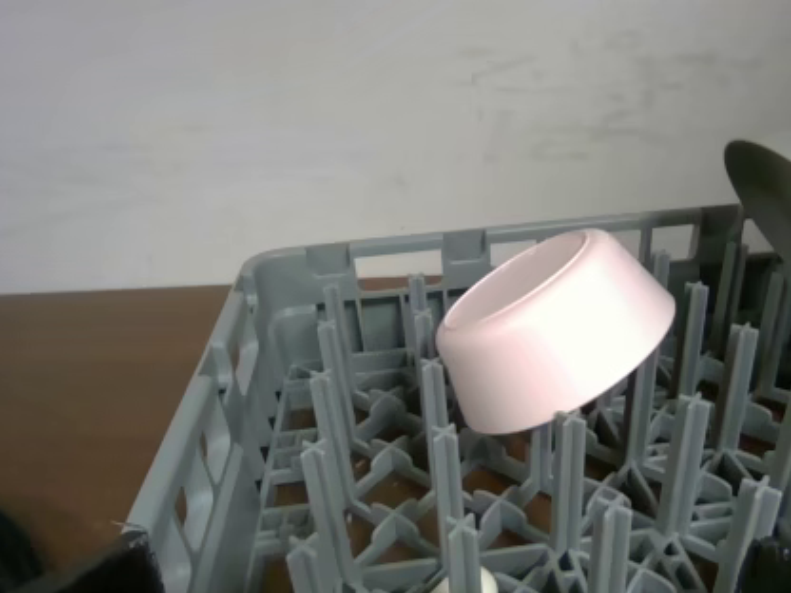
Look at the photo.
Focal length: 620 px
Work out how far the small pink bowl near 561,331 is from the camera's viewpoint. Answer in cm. 26.1cm
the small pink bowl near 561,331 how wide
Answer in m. 0.103m
